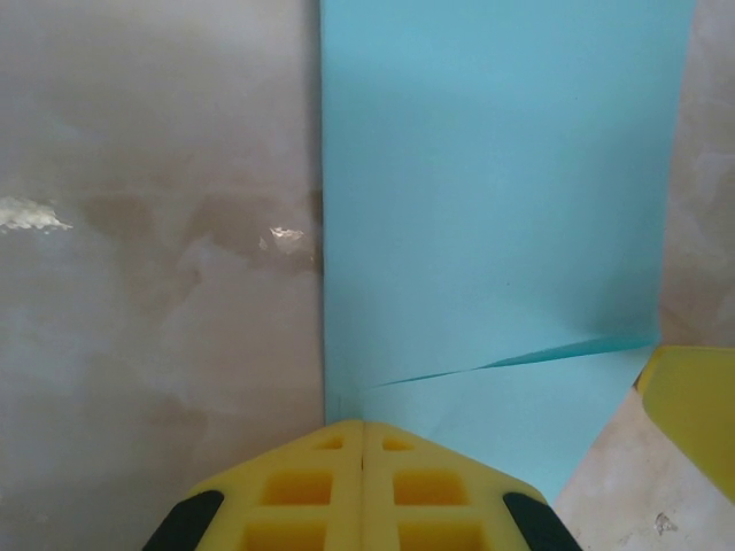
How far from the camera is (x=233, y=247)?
80 millimetres

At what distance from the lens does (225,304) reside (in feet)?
0.266

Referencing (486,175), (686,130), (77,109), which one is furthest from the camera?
(686,130)

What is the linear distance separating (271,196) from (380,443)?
0.048 meters

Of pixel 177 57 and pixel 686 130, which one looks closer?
pixel 177 57

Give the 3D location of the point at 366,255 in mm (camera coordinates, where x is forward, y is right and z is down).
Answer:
(90, 1, -5)

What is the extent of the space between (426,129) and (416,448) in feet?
0.200

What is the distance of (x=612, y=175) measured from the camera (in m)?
0.112

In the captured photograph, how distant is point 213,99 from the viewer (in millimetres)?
76

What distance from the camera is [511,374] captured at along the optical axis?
10.7 cm

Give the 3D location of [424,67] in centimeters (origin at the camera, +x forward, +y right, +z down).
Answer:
(8.9, 1.3, -4.2)

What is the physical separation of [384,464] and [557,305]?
6.3 cm

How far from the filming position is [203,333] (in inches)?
3.17

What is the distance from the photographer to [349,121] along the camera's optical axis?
85mm

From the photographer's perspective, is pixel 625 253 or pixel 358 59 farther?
pixel 625 253

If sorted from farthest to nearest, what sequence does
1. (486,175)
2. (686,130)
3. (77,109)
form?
1. (686,130)
2. (486,175)
3. (77,109)

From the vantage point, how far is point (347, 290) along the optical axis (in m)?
0.089

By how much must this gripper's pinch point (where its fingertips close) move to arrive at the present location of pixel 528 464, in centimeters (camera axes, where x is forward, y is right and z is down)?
(1.9, 4.2, 1.2)

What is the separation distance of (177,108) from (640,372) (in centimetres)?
13.1

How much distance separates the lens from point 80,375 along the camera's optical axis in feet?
0.243

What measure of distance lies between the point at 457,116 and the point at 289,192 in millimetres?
39

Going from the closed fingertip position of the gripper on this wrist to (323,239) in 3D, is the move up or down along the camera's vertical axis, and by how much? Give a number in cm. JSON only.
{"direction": "up", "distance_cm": 4.2}

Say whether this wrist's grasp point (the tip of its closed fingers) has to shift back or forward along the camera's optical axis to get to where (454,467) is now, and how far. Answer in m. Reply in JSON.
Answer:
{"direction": "back", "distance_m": 0.023}

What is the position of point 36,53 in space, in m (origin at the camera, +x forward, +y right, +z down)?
(0.066, -0.048, -0.033)

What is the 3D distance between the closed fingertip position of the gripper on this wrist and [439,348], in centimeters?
2.6

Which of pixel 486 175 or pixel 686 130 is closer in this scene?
pixel 486 175

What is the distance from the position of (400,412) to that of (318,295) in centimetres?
3.2
